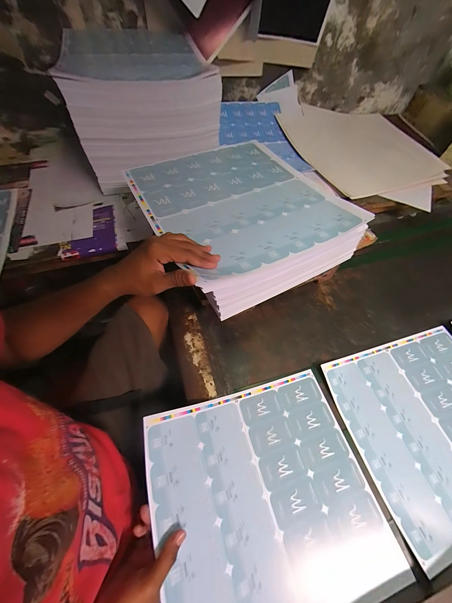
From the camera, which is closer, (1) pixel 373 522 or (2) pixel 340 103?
(1) pixel 373 522

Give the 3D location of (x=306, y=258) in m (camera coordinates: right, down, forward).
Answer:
(0.158, -0.085, 0.452)

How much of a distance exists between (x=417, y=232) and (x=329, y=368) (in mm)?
681

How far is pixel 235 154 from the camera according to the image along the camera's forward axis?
572 mm

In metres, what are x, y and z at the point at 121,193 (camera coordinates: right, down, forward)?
(-0.329, -0.340, 0.721)

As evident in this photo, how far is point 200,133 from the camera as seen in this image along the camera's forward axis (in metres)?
0.644

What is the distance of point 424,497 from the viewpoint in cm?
43.9

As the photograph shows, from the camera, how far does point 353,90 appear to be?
3.298 feet

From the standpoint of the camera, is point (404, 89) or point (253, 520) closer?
point (253, 520)

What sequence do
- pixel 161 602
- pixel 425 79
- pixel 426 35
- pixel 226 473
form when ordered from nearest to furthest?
pixel 161 602 → pixel 226 473 → pixel 426 35 → pixel 425 79

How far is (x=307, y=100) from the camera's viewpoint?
97.6 centimetres

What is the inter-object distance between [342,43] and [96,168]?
100.9 cm

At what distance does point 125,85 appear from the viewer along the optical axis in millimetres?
526

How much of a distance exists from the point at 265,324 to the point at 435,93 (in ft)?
4.442

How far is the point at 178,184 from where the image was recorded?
495mm

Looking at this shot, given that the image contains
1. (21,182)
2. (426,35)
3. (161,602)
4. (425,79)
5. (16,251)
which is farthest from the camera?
(425,79)

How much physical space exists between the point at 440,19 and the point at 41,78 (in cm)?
149.4

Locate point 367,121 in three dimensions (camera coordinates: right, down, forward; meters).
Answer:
(0.675, -0.860, 1.097)

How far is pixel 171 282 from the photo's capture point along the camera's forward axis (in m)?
0.312

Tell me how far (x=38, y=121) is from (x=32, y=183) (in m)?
0.336

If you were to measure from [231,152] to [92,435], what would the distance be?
67.1cm

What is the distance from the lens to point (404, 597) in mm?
368
